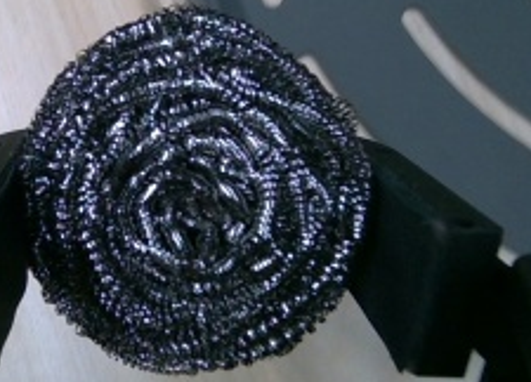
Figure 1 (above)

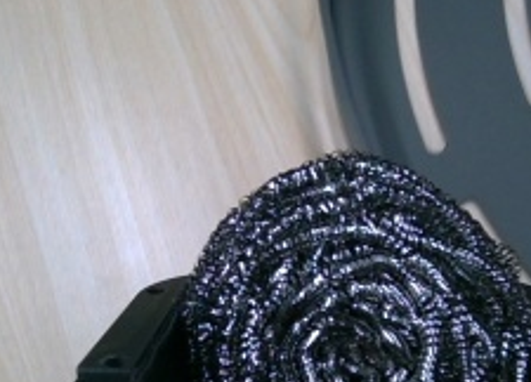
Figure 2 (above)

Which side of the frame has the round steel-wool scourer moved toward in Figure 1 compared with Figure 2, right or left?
Left.

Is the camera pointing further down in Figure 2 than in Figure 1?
No.

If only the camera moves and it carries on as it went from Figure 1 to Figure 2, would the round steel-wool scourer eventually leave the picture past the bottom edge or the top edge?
The bottom edge.

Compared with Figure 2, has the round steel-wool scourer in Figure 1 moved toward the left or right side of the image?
Left.

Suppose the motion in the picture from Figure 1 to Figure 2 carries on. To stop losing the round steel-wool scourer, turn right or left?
Right.

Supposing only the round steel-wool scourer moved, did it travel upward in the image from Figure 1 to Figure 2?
No.

